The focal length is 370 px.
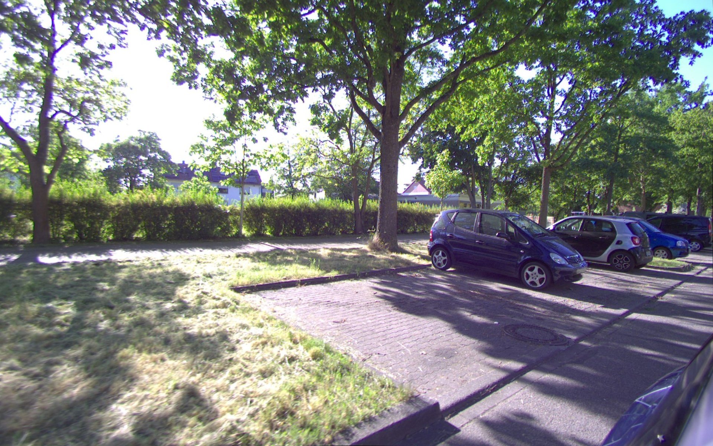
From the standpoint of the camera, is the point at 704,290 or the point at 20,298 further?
the point at 704,290

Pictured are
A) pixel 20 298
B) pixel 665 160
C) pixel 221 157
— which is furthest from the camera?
pixel 665 160

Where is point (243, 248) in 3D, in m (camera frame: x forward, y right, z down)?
(13.12, -3.87, 1.03)

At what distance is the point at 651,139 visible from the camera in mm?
25438

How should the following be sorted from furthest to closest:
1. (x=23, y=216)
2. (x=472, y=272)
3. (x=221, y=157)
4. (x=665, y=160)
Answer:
(x=665, y=160)
(x=221, y=157)
(x=23, y=216)
(x=472, y=272)

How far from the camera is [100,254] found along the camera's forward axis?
10695mm

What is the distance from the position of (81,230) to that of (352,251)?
954 cm

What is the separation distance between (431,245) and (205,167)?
1179 centimetres

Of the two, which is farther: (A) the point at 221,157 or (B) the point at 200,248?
(A) the point at 221,157

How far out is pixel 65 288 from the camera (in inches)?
229

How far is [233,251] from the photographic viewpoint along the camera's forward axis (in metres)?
12.1

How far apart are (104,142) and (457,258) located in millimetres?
48293

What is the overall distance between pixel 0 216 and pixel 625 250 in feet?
62.0

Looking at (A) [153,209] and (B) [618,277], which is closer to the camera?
(B) [618,277]

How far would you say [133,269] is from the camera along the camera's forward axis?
7.87 meters

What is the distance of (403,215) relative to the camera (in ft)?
75.3

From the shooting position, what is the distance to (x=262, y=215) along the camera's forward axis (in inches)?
693

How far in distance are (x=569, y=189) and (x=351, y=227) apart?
34.2 meters

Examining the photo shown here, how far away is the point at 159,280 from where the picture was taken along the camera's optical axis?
6513 mm

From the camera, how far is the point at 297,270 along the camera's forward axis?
7.81 meters

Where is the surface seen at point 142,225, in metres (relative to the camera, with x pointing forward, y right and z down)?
(14.23, -8.09, 0.27)

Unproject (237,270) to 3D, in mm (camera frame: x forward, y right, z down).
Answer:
(7359, -2285, 997)

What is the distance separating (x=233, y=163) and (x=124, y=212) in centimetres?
542
